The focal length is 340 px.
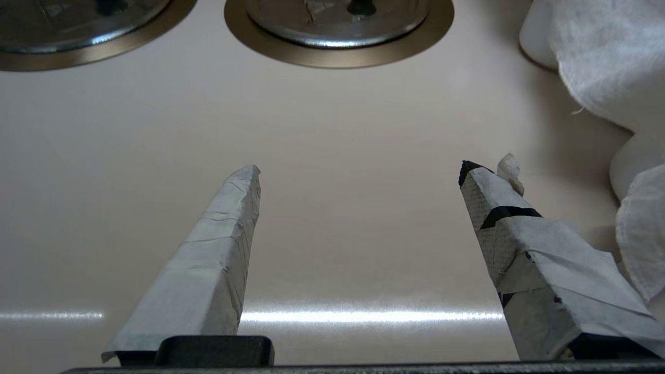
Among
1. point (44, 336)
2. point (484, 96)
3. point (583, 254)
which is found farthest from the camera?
point (484, 96)

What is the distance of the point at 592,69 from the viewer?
0.27 metres

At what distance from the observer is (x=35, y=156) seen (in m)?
0.31

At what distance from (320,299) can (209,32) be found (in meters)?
0.36

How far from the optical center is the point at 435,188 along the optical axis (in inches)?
11.27

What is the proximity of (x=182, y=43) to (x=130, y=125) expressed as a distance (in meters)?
0.14

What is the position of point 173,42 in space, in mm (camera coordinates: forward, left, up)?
(403, 195, 177)

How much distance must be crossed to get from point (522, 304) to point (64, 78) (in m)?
0.47

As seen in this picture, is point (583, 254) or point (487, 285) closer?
point (583, 254)

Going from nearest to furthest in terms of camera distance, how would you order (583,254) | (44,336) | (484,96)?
(583,254)
(44,336)
(484,96)

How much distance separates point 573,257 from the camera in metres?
0.08

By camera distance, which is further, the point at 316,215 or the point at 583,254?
the point at 316,215

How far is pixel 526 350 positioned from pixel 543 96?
0.34m

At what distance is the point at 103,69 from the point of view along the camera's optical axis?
1.227 ft

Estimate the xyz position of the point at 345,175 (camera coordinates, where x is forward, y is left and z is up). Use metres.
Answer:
(0.294, -0.010, 0.011)

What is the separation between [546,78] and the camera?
0.36 m

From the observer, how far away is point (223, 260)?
0.08 metres

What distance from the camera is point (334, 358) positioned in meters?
0.21

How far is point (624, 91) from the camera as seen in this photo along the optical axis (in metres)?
0.23

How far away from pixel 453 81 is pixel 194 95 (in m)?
0.28

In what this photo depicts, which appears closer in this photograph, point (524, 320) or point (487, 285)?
point (524, 320)

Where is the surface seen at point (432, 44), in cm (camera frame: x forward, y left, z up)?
(39.7, -11.7, 17.1)

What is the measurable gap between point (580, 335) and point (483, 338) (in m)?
0.18
